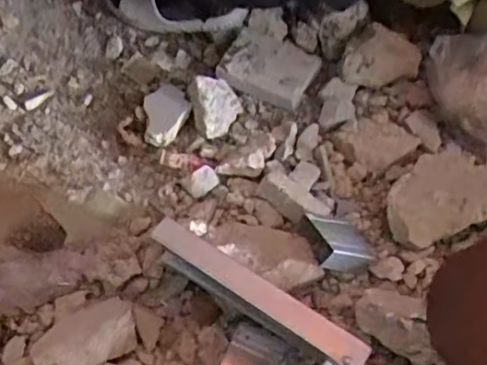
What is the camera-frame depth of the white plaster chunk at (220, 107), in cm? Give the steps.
Opposite edges: (212, 77), (212, 139)
True span across the view ≈ 9.6 cm
Span in pixels = 139 - 77 = 62 px
Focal length ≈ 600 px
Depth = focal length * true span / span in pixels = 600 * 9.6 / 62 = 92.9 cm
